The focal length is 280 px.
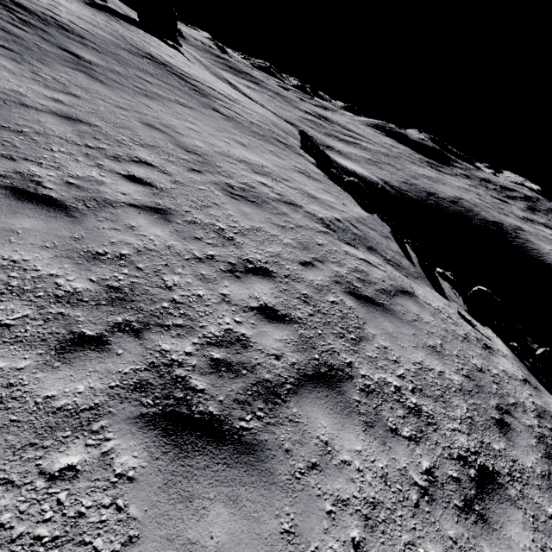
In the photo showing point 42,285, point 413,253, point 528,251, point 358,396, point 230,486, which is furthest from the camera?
point 528,251

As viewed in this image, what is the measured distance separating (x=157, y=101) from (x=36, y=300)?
1171cm

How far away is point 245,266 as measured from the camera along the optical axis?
4.84m

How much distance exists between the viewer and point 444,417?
389 cm

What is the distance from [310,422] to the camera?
9.88ft

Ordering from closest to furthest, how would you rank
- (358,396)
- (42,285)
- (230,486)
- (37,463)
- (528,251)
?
1. (37,463)
2. (230,486)
3. (42,285)
4. (358,396)
5. (528,251)

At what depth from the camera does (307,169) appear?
44.0ft

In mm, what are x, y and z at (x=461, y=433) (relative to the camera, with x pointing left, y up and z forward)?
(-2544, -2154, 3777)

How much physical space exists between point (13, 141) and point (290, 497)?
7042 mm

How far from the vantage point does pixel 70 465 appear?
200 centimetres

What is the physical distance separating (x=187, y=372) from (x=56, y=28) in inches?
758

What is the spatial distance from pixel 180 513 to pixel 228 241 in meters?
4.04

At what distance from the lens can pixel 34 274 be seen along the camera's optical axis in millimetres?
3082

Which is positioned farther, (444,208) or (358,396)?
(444,208)

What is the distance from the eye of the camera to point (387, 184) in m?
68.9

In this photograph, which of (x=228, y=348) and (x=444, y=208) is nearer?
(x=228, y=348)

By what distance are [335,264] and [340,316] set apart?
1844 mm

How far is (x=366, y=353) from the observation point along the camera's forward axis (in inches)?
169

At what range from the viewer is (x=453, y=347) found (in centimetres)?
553

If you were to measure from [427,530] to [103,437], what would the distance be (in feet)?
10.0

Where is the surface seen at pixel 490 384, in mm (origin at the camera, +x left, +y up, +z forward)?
(-3892, -1966, 5012)

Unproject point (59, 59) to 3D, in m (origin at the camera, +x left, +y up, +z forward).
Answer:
(7.94, 7.94, 10.10)

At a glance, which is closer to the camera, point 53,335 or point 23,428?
point 23,428
